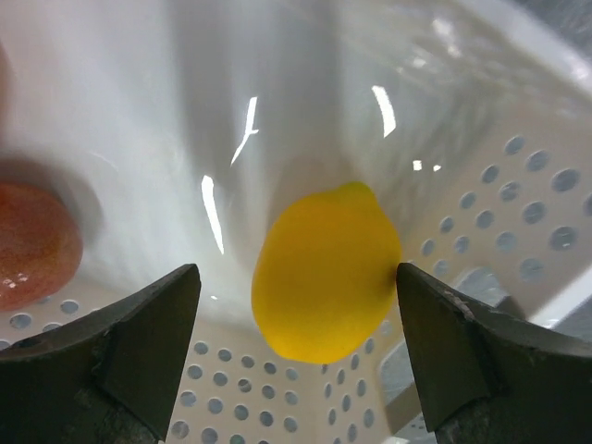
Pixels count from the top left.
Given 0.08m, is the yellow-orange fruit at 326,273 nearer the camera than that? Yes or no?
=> No.
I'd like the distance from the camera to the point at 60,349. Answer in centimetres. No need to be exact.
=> 7cm from the camera.
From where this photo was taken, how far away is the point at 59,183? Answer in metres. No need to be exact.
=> 0.18m, roughly.
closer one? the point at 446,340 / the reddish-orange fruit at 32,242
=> The nearer one is the point at 446,340.
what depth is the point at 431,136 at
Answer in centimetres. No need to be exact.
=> Estimated at 17cm.
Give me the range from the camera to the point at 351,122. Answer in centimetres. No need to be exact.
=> Close to 17cm.
